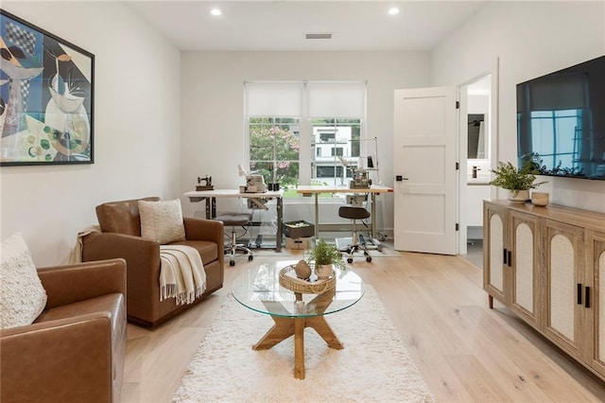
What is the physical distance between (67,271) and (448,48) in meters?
4.78

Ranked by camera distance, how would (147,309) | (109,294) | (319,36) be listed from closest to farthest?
1. (109,294)
2. (147,309)
3. (319,36)

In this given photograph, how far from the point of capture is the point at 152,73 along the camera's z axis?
13.6ft

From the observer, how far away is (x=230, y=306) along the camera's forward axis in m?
2.78

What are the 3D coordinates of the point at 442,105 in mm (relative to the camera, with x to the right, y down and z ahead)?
(1740, -1189, 4309)

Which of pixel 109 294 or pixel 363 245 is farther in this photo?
pixel 363 245

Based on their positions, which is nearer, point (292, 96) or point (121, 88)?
point (121, 88)

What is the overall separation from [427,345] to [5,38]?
322 cm

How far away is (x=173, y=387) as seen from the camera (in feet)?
5.86

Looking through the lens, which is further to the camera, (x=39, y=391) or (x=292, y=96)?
(x=292, y=96)

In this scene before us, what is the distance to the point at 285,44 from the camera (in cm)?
486

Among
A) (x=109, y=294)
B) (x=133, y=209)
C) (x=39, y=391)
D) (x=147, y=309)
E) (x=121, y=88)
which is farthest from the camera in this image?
(x=121, y=88)

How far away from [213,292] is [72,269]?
1.36 meters

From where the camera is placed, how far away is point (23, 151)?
7.43 feet

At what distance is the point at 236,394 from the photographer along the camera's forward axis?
1.71 meters

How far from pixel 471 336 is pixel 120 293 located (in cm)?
220

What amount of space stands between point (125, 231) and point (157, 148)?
5.98 ft

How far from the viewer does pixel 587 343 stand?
5.76 feet

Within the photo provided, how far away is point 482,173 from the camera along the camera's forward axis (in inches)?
206

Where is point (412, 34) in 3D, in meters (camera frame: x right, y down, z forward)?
(1.42, -2.15, 4.47)

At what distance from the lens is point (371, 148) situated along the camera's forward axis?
17.2 feet

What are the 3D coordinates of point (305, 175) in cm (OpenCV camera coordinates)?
(5, -40, 530)

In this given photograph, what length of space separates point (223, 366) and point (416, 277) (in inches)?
88.9
